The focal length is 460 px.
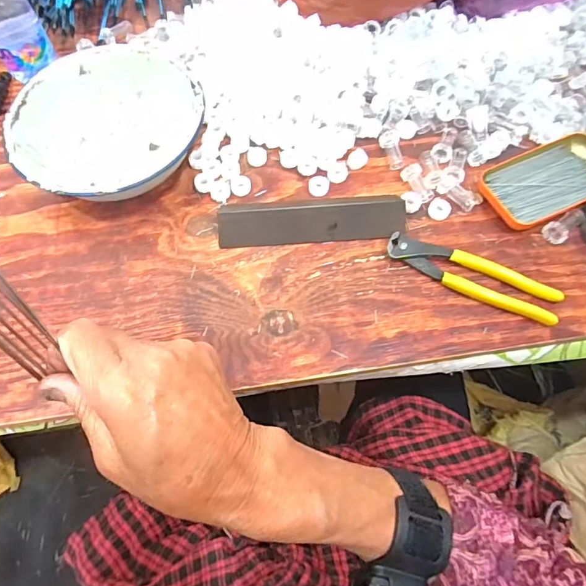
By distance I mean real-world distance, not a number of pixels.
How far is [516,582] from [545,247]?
1.073 feet

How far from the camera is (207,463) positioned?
9.16 inches

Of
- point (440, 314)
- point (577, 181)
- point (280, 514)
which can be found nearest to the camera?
point (280, 514)

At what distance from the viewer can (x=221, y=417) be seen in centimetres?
24.9

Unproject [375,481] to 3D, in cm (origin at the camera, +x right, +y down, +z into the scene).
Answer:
(4.9, 11.3, 28.6)

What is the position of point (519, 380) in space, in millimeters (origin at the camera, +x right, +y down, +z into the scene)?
(562, 215, 1192)

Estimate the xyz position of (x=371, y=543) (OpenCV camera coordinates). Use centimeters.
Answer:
(4.3, 13.8, 26.3)

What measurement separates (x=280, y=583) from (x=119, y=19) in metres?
0.72

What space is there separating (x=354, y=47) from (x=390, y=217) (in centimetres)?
22.5

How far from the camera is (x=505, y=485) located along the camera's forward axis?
528 millimetres

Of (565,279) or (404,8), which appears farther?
(404,8)

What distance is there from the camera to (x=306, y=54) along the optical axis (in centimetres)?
54.0

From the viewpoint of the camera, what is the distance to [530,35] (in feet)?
1.84

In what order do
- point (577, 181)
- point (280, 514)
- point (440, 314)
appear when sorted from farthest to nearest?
point (577, 181)
point (440, 314)
point (280, 514)

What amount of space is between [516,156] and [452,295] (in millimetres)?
197

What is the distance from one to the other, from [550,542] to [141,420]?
256mm

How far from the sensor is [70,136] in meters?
0.53

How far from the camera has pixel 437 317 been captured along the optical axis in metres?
0.45

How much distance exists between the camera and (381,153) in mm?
529

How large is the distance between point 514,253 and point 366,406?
262 mm

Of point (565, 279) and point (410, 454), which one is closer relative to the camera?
point (565, 279)

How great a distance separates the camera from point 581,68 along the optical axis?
57.2 centimetres

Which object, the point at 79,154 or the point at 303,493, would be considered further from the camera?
the point at 79,154
